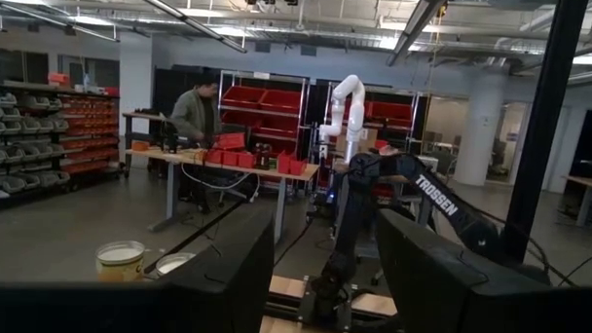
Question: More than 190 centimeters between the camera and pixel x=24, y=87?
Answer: Yes.

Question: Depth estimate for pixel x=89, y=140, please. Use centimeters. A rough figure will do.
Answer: 461 centimeters.

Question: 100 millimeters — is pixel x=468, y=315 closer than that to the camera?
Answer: Yes.

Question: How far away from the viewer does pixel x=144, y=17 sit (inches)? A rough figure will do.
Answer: 192 inches.

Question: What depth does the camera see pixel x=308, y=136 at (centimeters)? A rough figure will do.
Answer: 392 centimeters.

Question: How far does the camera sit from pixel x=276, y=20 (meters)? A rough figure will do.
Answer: 4.67 meters.

